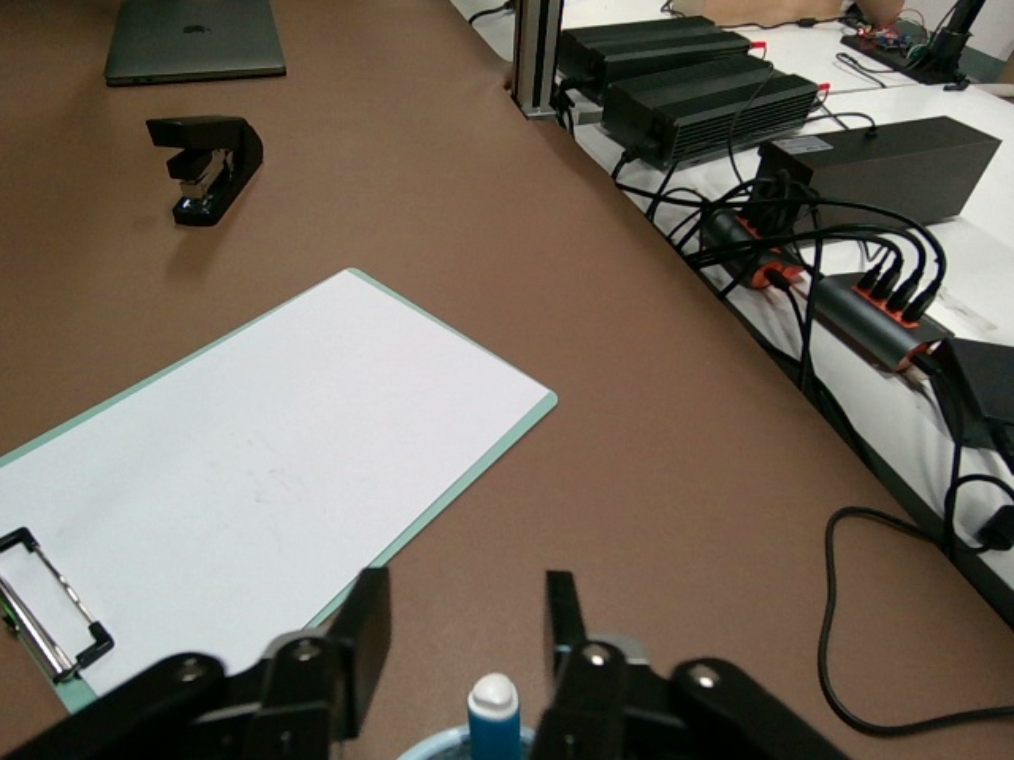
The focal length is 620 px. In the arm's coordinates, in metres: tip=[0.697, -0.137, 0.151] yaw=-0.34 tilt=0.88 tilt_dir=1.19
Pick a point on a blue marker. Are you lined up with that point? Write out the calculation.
Blue marker: pixel (493, 718)
Going straight down, the gripper lands at: (470, 749)
Error right in the image ≈ 0.007 m
Error up in the image ≈ -0.018 m, after correcting for the viewing angle (in raw pixels, the point is above the landing spot)
Image right, in the arm's axes = (cos(yaw), sin(yaw)) = (cos(-0.34), sin(-0.34)) = (0.943, -0.333)
Image up, in the arm's axes = (-sin(yaw), cos(yaw)) = (0.333, 0.943)
Move = error right * image right + error up * image up = 0.007 * (0.943, -0.333) + (-0.018) * (0.333, 0.943) = (0.001, -0.019) m
Goal = tip + move = (0.697, -0.137) + (0.001, -0.019) = (0.698, -0.156) m
Distance to move = sqrt(0.001^2 + (-0.019)^2) = 0.019 m
Lined up (within 0.02 m)? 0.019 < 0.02, so yes
